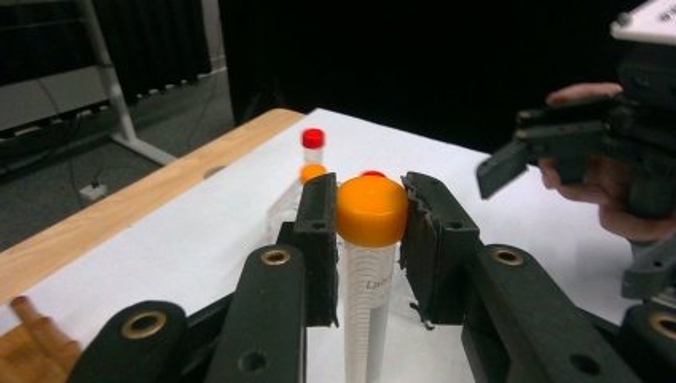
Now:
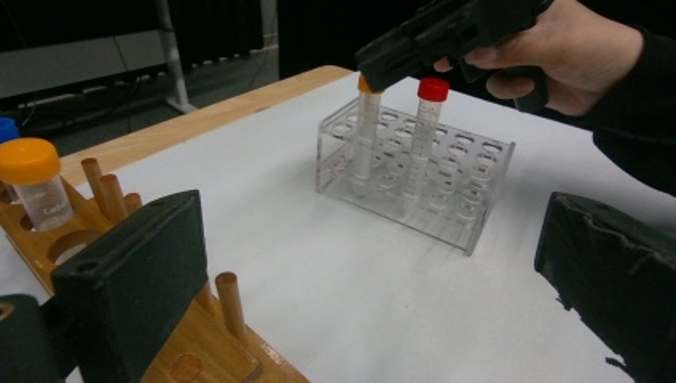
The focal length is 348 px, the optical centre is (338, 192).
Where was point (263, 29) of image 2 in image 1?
[209, 53]
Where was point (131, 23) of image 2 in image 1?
[64, 58]
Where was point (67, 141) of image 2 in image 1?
[2, 191]
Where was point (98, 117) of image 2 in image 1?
[35, 162]
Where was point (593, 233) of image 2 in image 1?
on the gripper
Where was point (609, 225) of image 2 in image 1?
on the gripper
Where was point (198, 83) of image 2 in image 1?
[146, 115]
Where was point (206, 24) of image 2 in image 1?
[148, 53]
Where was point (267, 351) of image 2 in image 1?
out of view
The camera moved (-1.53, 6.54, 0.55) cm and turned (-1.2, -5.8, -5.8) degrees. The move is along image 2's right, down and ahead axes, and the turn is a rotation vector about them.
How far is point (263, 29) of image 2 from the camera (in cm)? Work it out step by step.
In image 1: (209, 53)
Lens distortion: small
Corrected for the turn = (209, 53) rotated by (1.2, 5.8, 5.8) degrees = (261, 38)
Parallax in y = 38 - 29 = 9 px, too small to triangulate
Depth ≈ 263.2 cm
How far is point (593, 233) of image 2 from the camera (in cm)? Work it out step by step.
In image 1: it moves with the camera, so can't triangulate
Depth ≈ 7.1 cm
